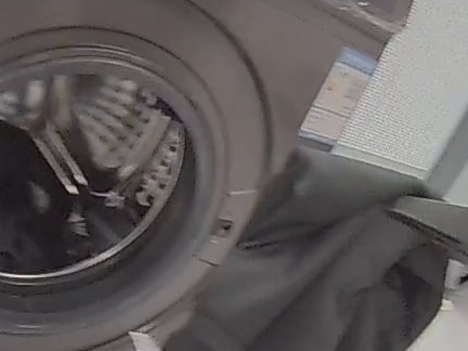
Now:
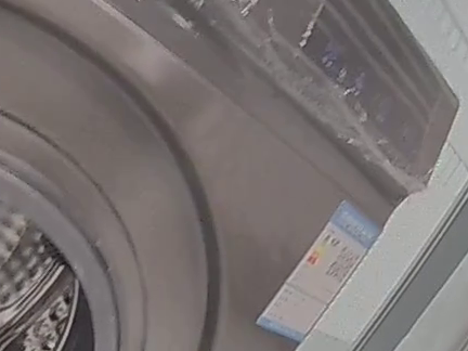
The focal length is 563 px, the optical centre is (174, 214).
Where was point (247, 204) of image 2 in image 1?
[278, 60]
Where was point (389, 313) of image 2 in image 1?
[460, 133]
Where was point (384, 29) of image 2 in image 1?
out of view
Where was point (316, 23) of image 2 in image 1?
out of view
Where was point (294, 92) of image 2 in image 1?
out of view
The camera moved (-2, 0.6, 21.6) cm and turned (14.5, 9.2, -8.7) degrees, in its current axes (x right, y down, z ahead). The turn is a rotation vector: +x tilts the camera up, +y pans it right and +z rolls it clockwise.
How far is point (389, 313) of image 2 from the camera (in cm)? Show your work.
Same point in image 1: (460, 133)
Lens distortion: too large to triangulate
Depth ≈ 201.9 cm
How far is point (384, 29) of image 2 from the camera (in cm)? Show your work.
Same point in image 1: out of view, so can't triangulate
Depth ≈ 34.0 cm
